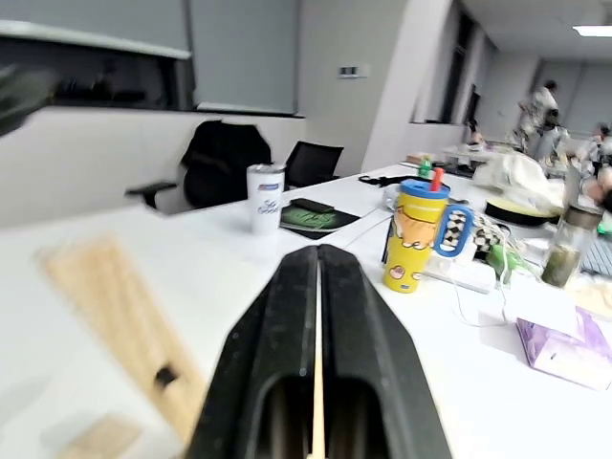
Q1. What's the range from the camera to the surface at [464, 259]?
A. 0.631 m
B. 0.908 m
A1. A

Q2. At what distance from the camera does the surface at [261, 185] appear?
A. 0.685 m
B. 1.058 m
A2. A

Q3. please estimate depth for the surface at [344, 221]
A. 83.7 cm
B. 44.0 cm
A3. A

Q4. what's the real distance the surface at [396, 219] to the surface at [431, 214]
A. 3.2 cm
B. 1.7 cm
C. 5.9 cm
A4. C

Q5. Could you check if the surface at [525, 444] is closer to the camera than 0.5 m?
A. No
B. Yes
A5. B

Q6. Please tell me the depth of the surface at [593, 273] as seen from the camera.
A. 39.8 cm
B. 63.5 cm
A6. B

